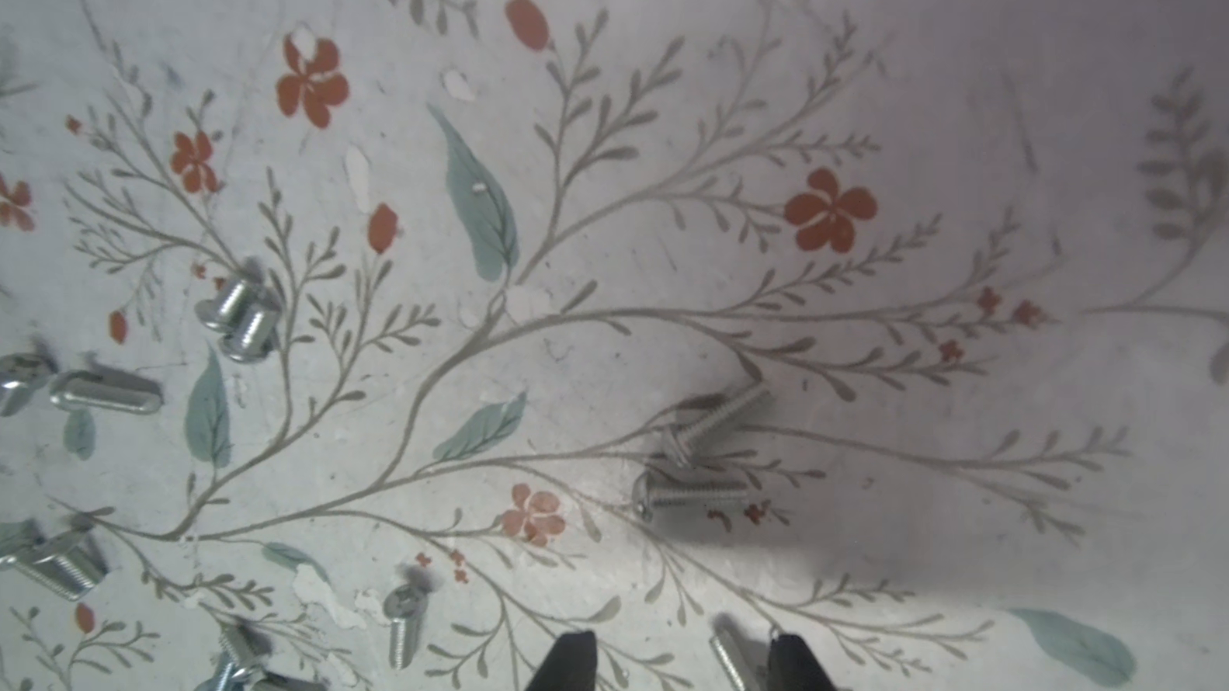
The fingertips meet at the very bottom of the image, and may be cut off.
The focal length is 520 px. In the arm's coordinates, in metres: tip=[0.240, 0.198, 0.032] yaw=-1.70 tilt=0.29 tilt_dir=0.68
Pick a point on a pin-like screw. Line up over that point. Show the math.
Pin-like screw: pixel (723, 642)
Going straight down, the gripper lands at: (704, 579)
Offset right in the picture ≈ 0.006 m
Offset up in the picture ≈ -0.012 m
Picture right, in the arm's axes = (cos(yaw), sin(yaw)) = (cos(-1.70), sin(-1.70)) = (-0.129, -0.992)
Picture up, in the arm's axes = (-sin(yaw), cos(yaw)) = (0.992, -0.129)
Move = offset right × picture right + offset up × picture up = 0.006 × (-0.129, -0.992) + (-0.012) × (0.992, -0.129) = (-0.013, -0.004) m
Target = tip + move = (0.240, 0.198) + (-0.013, -0.004) = (0.227, 0.194) m
Distance to move = √((-0.013)² + (-0.004)²) = 0.014 m
Lined up to begin with (within 0.02 m)? 0.014 < 0.02, so yes
